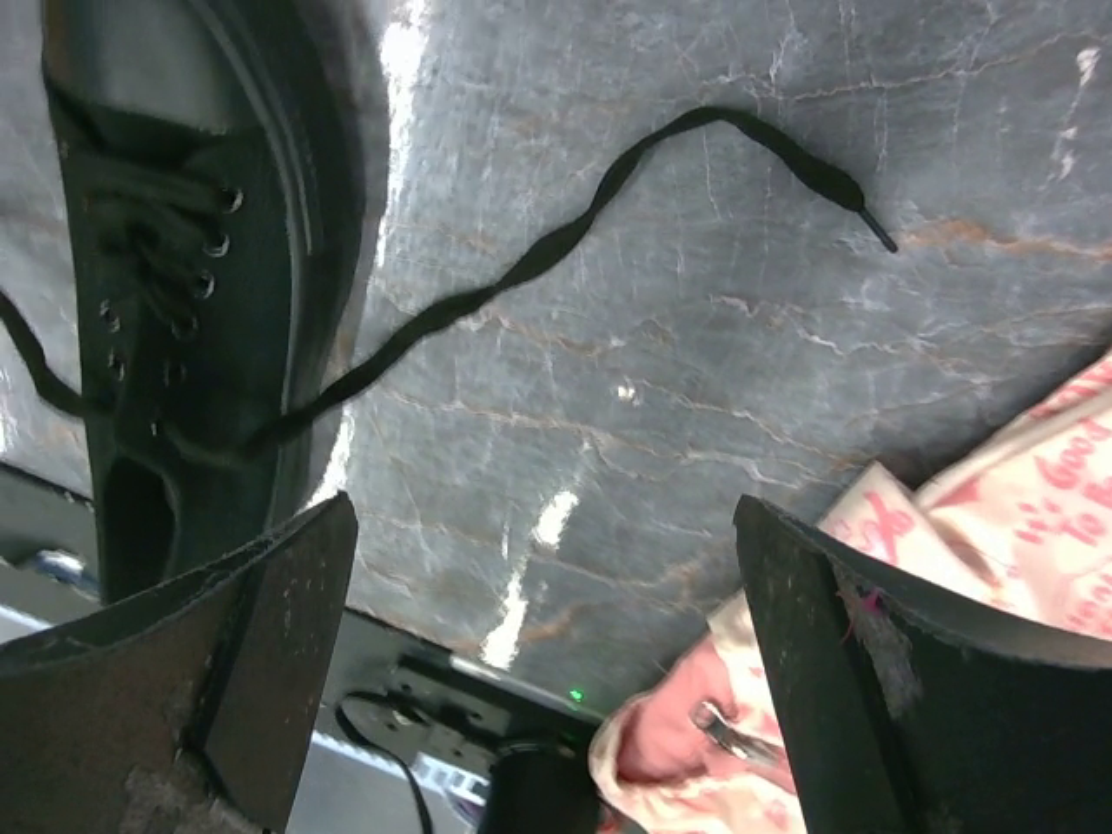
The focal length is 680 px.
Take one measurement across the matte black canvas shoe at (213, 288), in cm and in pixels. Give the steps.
Real size ≈ 9.0 cm
Edges: (76, 300), (351, 276)
Apparent size = sqrt((351 - 76)^2 + (300 - 276)^2) = 276 px
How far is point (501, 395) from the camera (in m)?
0.265
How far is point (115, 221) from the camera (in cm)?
20.3
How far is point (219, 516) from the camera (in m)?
0.263
